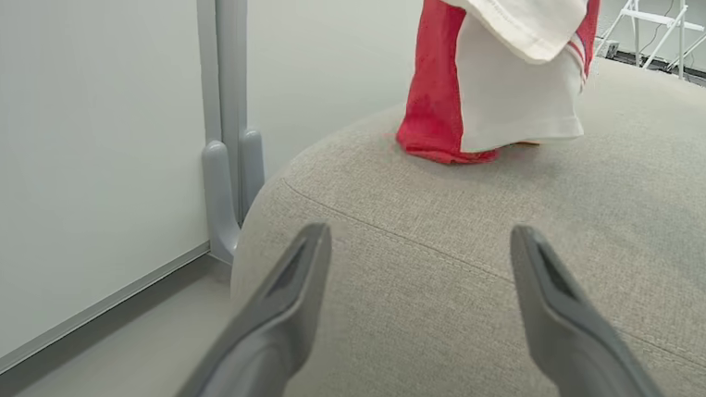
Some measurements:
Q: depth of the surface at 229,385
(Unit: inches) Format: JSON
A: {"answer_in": 2.7}
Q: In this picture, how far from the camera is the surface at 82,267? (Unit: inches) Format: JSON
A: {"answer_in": 21.7}
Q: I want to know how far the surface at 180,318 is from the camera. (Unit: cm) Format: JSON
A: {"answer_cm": 66.8}
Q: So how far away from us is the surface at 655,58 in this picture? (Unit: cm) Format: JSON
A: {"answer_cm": 279.6}
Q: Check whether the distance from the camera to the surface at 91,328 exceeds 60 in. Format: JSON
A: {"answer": false}
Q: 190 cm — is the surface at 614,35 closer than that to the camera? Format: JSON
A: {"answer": false}
